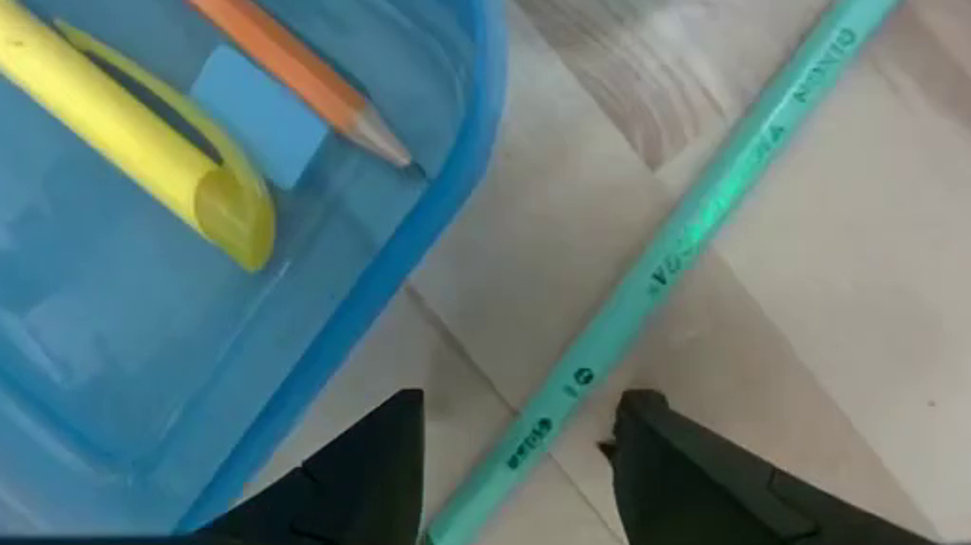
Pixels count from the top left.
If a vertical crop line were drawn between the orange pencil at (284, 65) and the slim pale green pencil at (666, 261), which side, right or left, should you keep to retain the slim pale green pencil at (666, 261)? right
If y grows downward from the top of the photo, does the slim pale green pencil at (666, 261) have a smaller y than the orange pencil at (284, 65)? no
